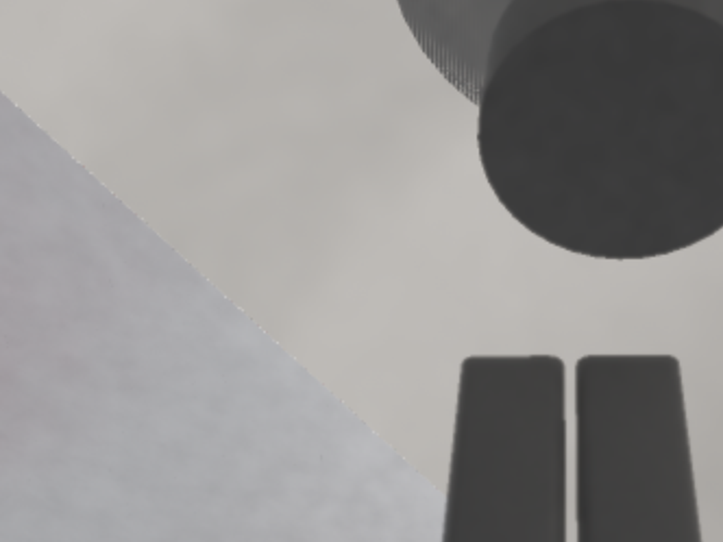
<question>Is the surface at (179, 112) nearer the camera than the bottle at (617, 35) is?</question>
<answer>No</answer>
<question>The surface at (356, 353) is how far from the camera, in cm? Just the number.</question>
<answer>35</answer>
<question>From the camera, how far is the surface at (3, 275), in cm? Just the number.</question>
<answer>164</answer>
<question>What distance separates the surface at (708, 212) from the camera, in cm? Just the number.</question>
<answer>10</answer>
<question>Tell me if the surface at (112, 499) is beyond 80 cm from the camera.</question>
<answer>Yes</answer>
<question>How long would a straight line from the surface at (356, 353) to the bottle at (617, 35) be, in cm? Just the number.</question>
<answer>27</answer>
